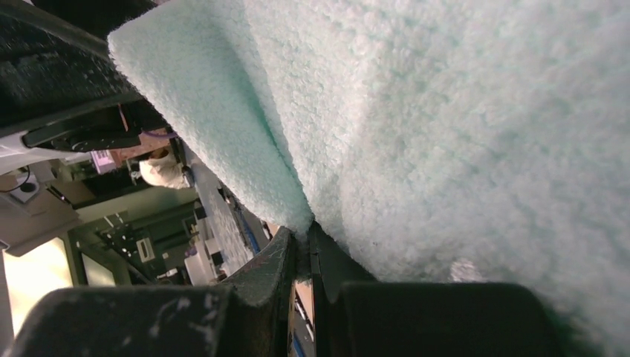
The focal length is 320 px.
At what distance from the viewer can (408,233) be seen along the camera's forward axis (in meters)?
0.079

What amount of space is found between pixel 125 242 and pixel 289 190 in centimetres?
727.3

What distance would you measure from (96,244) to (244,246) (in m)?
7.258

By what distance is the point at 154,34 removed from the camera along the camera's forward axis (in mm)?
108

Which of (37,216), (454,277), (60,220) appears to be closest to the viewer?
(454,277)

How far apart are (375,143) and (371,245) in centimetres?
3.2

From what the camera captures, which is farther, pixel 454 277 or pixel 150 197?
pixel 150 197

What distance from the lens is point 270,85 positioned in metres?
0.112

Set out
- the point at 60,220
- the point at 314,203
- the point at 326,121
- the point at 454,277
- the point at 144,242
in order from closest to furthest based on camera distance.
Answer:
1. the point at 454,277
2. the point at 326,121
3. the point at 314,203
4. the point at 60,220
5. the point at 144,242

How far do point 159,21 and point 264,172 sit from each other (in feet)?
0.208

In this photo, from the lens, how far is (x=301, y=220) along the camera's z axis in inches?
5.01

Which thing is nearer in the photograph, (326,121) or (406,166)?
(406,166)

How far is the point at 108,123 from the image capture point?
0.314m

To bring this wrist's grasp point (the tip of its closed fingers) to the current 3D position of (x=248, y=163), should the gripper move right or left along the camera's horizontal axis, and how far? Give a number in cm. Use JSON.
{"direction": "left", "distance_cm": 2.2}

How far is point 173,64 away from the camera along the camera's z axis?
11.1cm

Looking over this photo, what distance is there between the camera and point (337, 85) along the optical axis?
0.083 meters

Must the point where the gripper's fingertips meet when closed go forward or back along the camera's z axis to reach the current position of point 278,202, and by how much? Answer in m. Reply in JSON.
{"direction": "back", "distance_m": 0.023}

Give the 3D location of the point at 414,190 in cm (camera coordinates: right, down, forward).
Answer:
(2.3, 0.2, 7.3)

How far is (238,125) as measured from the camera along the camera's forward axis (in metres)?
0.123

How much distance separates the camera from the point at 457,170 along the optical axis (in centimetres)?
6.2

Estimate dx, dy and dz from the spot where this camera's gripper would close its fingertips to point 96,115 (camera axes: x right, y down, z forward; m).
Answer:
(-0.203, -0.082, 0.153)

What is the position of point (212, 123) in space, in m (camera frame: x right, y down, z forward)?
(-0.038, -0.021, 0.120)

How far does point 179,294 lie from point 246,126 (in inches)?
3.82

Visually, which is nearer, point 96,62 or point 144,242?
point 96,62

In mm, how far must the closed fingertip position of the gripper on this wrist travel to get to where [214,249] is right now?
707

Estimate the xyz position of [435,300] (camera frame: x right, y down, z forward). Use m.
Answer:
(0.012, 0.012, 0.033)

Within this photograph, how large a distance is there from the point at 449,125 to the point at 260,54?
0.073 m
